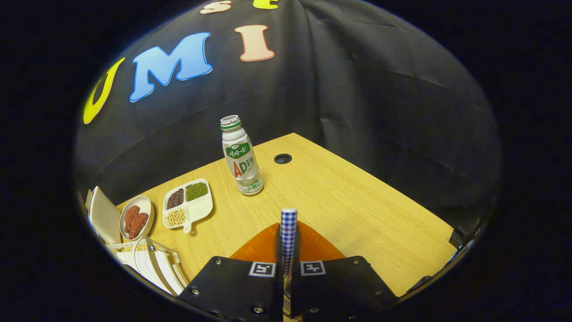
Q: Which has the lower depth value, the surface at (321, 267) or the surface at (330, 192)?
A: surface at (321, 267)
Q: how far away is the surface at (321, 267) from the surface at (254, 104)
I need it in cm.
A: 66.0
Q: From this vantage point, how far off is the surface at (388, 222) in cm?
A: 24.0
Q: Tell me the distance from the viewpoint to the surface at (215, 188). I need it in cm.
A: 36.5
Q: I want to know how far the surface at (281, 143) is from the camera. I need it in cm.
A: 57.6
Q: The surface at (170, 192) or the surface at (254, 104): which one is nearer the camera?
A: surface at (170, 192)
